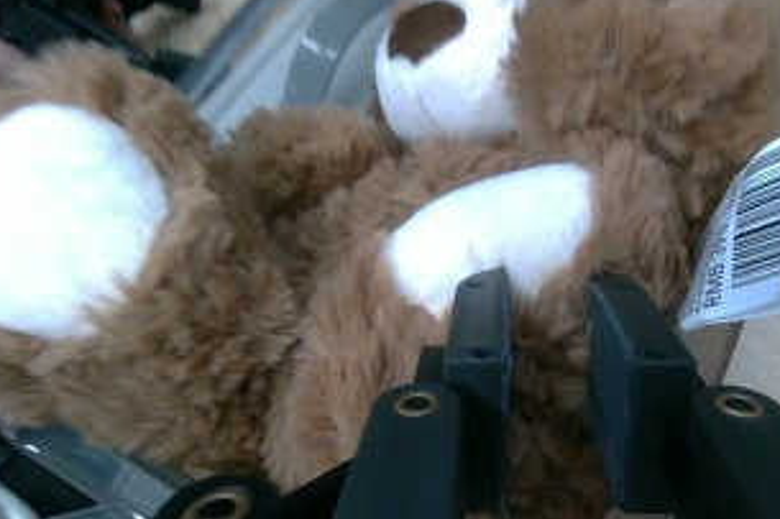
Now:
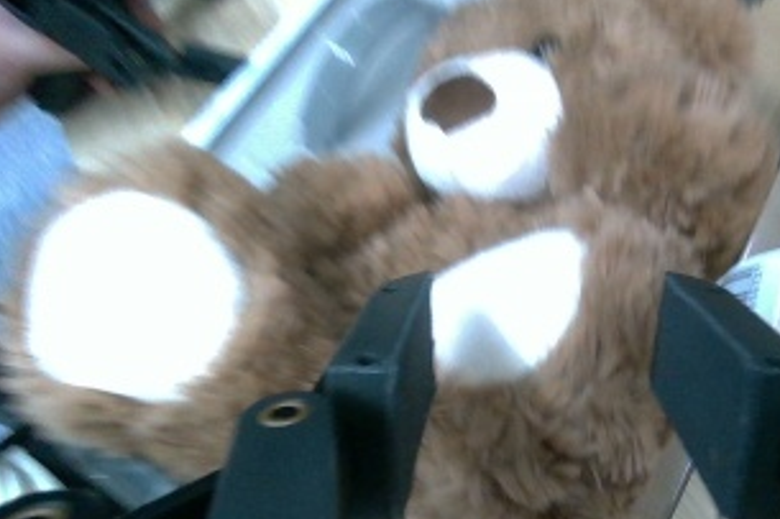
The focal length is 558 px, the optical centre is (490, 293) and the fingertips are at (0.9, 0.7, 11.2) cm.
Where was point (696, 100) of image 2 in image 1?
out of view
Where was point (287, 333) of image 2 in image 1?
[216, 250]
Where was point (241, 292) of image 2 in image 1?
[159, 205]
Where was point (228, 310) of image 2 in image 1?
[142, 224]
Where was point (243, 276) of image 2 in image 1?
[164, 188]
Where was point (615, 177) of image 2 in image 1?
[581, 110]
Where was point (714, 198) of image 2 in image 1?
[711, 112]
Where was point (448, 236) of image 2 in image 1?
[413, 181]
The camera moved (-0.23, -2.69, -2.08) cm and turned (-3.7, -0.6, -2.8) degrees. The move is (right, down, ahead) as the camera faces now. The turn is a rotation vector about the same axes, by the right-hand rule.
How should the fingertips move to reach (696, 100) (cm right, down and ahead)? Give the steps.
In image 1: out of view, so can't triangulate
Depth by eye ≈ 15.8 cm
Right of the camera = (x − centre x) × depth ÷ focal length = (696 − 490) × 15.8 ÷ 558 = 5.8 cm
Down from the camera = (y − centre y) × depth ÷ focal length = (100 − 293) × 15.8 ÷ 558 = -5.5 cm
Offset = (right, down, depth) − fingertips = (5.8, -5.5, 15.8) − (0.9, 0.7, 11.2) = (4.9, -6.2, 4.6) cm
Is that point where the fingertips would close? no
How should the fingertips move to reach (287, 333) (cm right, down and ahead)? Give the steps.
In image 1: (216, 250)
Lens distortion: small
Without the rotation = (216, 250) rotated by (3.7, 0.6, 2.8) degrees = (224, 201)
Parallax in y = 201 − 333 = -132 px
Pixels from centre = 201 − 293 = -92 px
Depth = (focal length × move down − pixels from centre × move ahead) ÷ parallax = (558 × (-2.69) − (-92) × (-2.08)) ÷ (-132) = (-1501.02 − 191.36) ÷ (-132) = -1692.38 ÷ (-132) = 12.8 cm
Right of the camera = (x − centre x) × depth ÷ focal length = (287 − 490) × 12.8 ÷ 558 = -4.7 cm
Down from the camera = (y − centre y) × depth ÷ focal length = (333 − 293) × 12.8 ÷ 558 = 0.9 cm
Offset = (right, down, depth) − fingertips = (-4.7, 0.9, 12.8) − (0.9, 0.7, 11.2) = (-5.6, 0.2, 1.6) cm
Is that point where the fingertips would close? no
